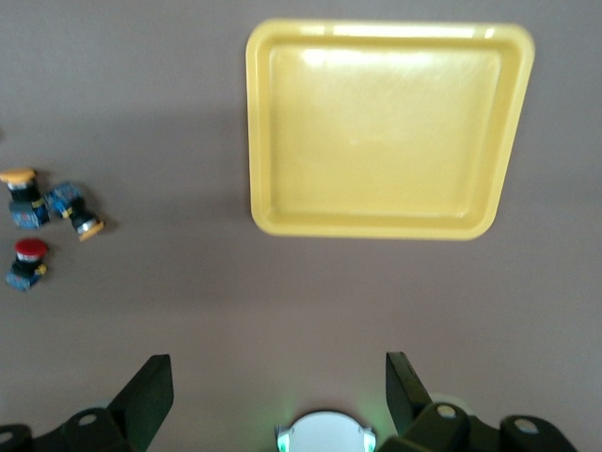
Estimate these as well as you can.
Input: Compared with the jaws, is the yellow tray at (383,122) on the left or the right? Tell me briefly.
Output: To center on the yellow tray at (383,122), the arm must translate right.
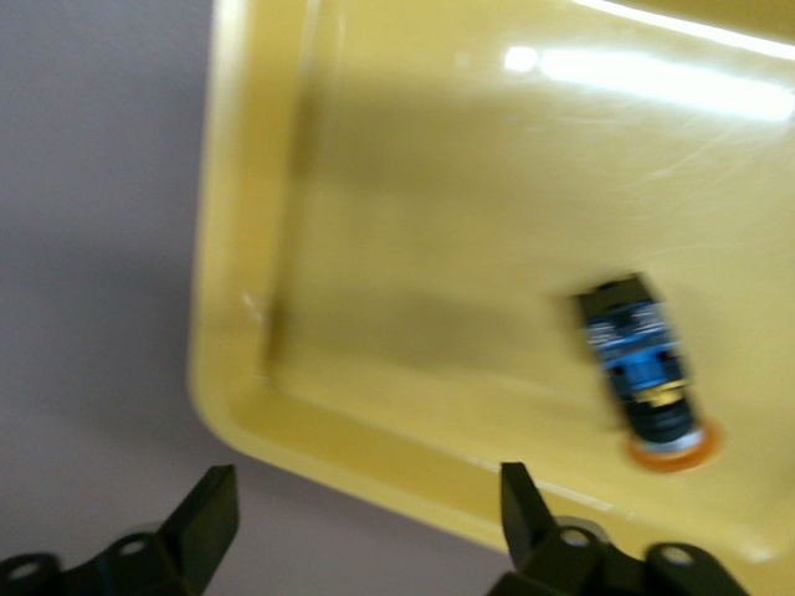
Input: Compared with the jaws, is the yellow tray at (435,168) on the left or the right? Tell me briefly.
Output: To center on the yellow tray at (435,168), the arm must translate right.
